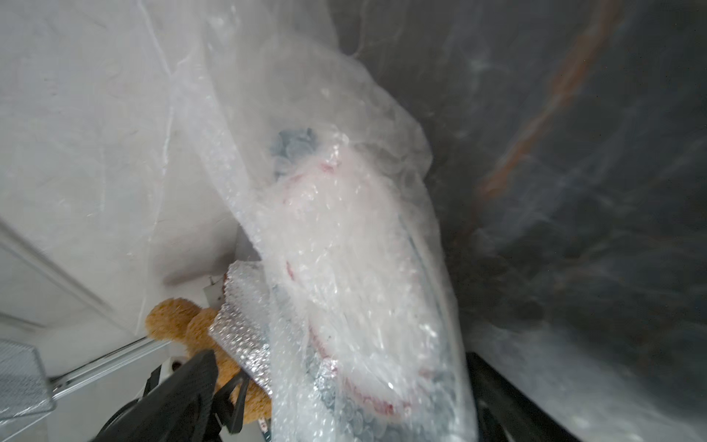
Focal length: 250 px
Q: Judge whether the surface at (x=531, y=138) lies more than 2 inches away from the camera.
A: yep
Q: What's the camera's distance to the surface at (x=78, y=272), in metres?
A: about 0.338 metres
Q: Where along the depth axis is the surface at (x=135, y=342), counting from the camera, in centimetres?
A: about 69.2 centimetres
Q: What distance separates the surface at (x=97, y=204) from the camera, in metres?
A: about 0.264 metres
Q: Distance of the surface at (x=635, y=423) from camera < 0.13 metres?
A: yep
